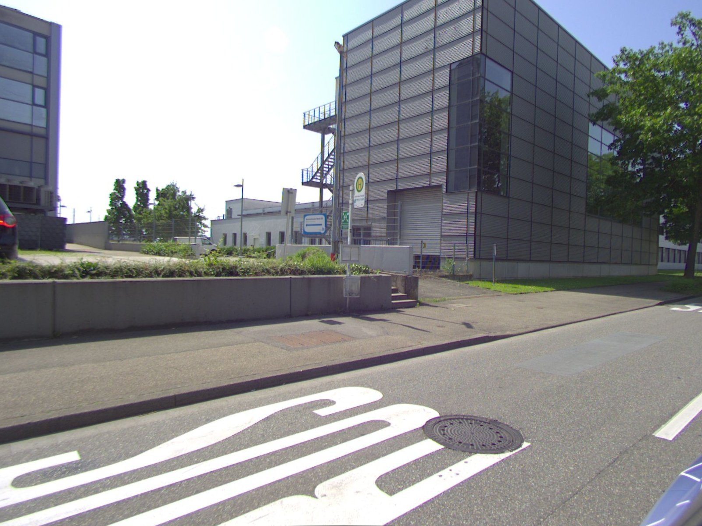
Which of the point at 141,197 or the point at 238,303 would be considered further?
the point at 141,197

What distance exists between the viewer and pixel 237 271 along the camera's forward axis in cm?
889

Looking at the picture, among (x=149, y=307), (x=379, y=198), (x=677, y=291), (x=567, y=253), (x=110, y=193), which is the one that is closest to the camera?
(x=149, y=307)

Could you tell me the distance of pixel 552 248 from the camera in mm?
27409

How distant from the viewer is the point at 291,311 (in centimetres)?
924

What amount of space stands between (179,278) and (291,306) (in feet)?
8.10

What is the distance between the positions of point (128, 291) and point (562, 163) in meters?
27.9

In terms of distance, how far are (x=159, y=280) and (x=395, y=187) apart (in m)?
19.8

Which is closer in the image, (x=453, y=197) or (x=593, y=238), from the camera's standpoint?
(x=453, y=197)

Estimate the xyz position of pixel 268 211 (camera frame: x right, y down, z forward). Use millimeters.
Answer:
(-9728, -5875, 51278)

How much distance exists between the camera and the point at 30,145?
26.7 m

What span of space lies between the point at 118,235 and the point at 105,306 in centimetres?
2497

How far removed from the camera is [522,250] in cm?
2487

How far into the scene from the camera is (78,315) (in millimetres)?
6606

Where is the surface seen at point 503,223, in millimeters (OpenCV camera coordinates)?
(8122, -2039, 23392)

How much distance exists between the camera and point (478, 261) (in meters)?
21.9

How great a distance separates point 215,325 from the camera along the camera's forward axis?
7932mm

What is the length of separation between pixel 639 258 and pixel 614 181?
14736mm

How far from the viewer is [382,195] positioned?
87.1 feet

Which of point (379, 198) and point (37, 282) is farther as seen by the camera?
point (379, 198)

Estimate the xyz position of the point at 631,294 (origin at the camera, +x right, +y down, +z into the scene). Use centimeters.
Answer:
(1131, 122, 1776)

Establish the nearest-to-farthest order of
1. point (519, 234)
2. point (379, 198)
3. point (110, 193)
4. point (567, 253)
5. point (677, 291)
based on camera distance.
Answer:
point (677, 291) < point (519, 234) < point (379, 198) < point (567, 253) < point (110, 193)

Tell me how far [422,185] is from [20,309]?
20551 mm
